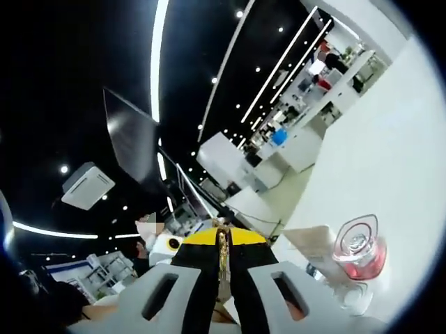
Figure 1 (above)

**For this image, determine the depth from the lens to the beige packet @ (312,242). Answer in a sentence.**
Relative to the camera, the beige packet @ (312,242) sits at a depth of 0.10 m.

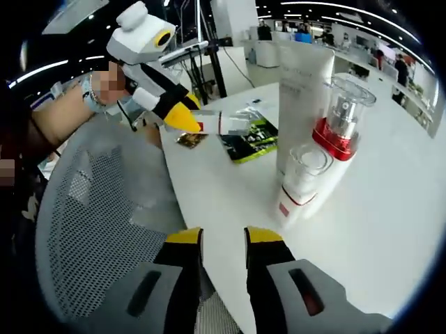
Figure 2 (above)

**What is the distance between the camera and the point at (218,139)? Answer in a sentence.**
Looking through the camera, the point at (218,139) is about 0.30 m away.

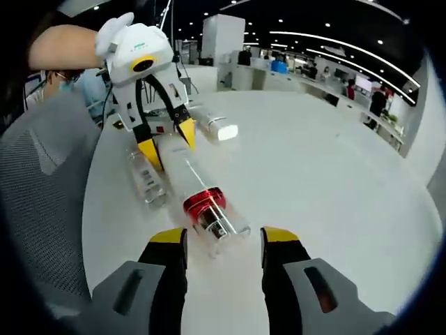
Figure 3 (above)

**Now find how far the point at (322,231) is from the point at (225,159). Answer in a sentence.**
Measured point to point, the point at (225,159) and the point at (322,231) are 0.17 m apart.

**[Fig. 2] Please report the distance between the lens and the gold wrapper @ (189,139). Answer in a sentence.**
The gold wrapper @ (189,139) sits 0.32 m from the camera.

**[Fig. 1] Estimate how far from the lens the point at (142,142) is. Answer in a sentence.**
The distance from the camera to the point at (142,142) is 0.49 m.

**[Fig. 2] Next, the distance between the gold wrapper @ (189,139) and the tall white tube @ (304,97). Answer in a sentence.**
Measured point to point, the gold wrapper @ (189,139) and the tall white tube @ (304,97) are 0.26 m apart.

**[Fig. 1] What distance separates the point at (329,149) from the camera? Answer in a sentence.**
Relative to the camera, the point at (329,149) sits at a depth of 0.61 m.

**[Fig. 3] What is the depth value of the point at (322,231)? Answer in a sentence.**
From the lens, the point at (322,231) is about 0.13 m away.

